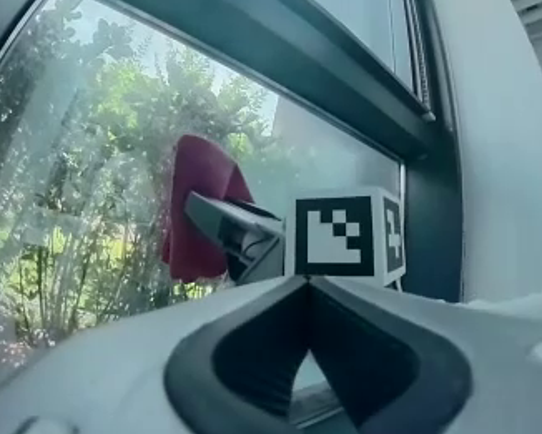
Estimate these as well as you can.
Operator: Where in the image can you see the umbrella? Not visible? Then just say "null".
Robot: null
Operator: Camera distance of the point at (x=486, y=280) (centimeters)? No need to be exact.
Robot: About 41 cm from the camera.
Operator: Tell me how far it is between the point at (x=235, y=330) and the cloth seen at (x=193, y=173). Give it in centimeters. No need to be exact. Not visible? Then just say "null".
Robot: roughly 21 cm
